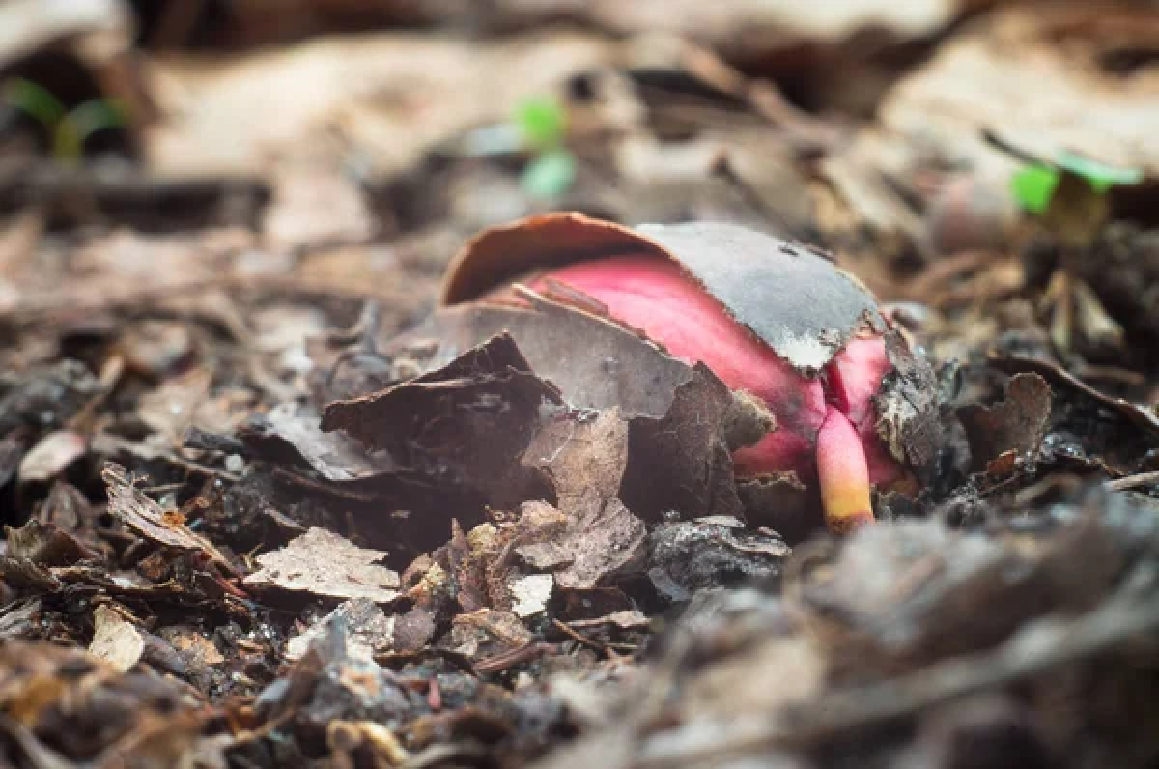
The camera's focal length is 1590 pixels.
How far does the sprouting acorn extend at its longest? (in centimetres)
2.4 centimetres.

Which object lies further away from the lens, the green seedling at (1071, 194) or the acorn shell?
The green seedling.

In this picture, how far from the camera is the dry brown leaf at (327, 569)? (in centimetres)
7.5 centimetres.

